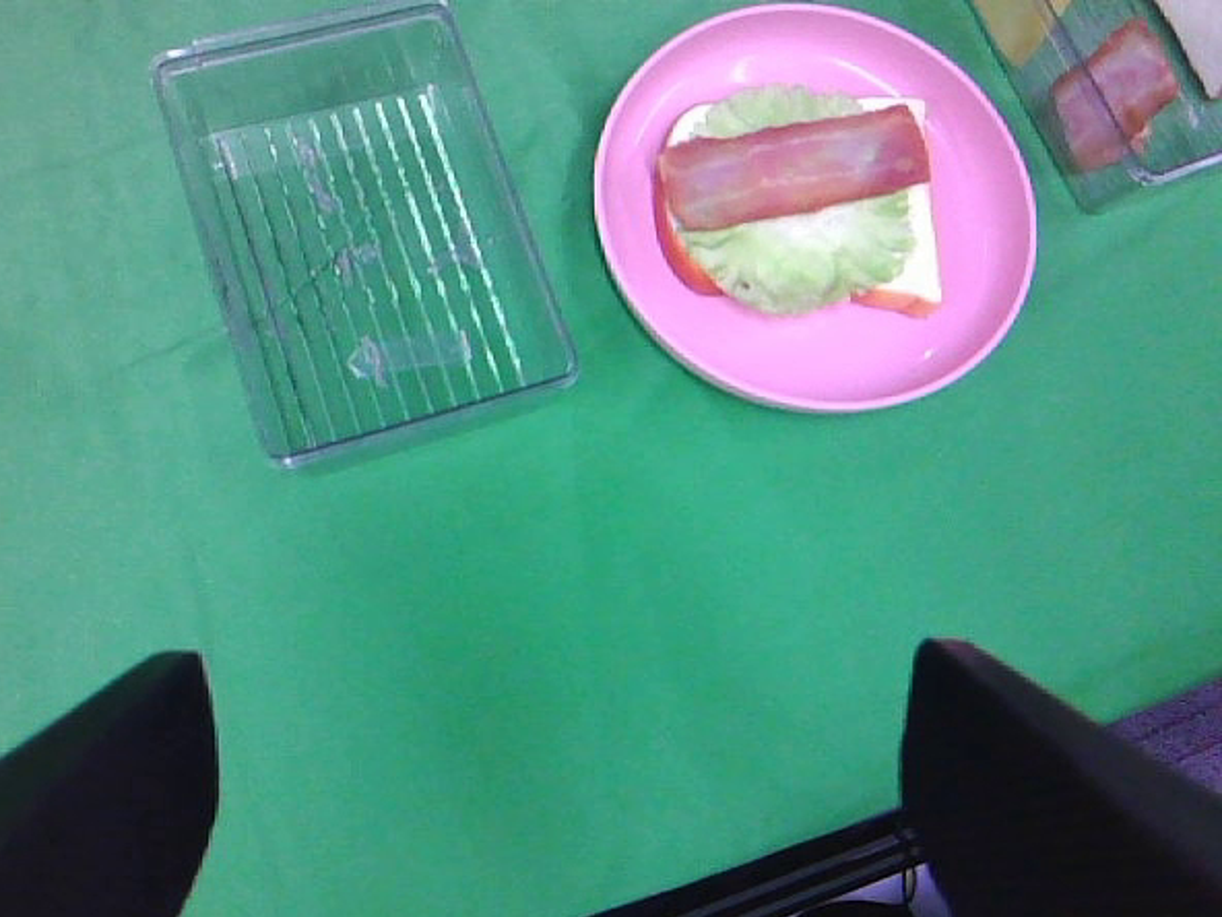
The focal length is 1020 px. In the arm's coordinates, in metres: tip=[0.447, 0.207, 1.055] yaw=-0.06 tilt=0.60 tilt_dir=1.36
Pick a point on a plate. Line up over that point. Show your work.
Plate: pixel (847, 356)
Where the gripper would land: (457, 695)
Gap right in the image ~ 0.178 m
Gap up in the image ~ 0.159 m
Image right, in the arm's axes = (cos(yaw), sin(yaw)) = (cos(-0.06), sin(-0.06)) = (0.998, -0.060)
Image up, in the arm's axes = (-sin(yaw), cos(yaw)) = (0.060, 0.998)
Move = gap right * image right + gap up * image up = 0.178 * (0.998, -0.060) + 0.159 * (0.060, 0.998) = (0.187, 0.148) m
New position = tip + move = (0.447, 0.207) + (0.187, 0.148) = (0.634, 0.355) m
Distance to move = sqrt(0.187**2 + 0.148**2) = 0.238 m
Lined up to begin with (within 0.02 m)? 0.238 >= 0.02, so no
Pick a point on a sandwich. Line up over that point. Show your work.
Sandwich: pixel (793, 205)
Where the gripper would land: (457, 695)
Gap right in the image ~ 0.146 m
Gap up in the image ~ 0.223 m
Image right, in the arm's axes = (cos(yaw), sin(yaw)) = (cos(-0.06), sin(-0.06)) = (0.998, -0.060)
Image up, in the arm's axes = (-sin(yaw), cos(yaw)) = (0.060, 0.998)
Move = gap right * image right + gap up * image up = 0.146 * (0.998, -0.060) + 0.223 * (0.060, 0.998) = (0.159, 0.214) m
New position = tip + move = (0.447, 0.207) + (0.159, 0.214) = (0.606, 0.421) m
Distance to move = sqrt(0.159**2 + 0.214**2) = 0.267 m
Lined up to begin with (within 0.02 m)? 0.267 >= 0.02, so no
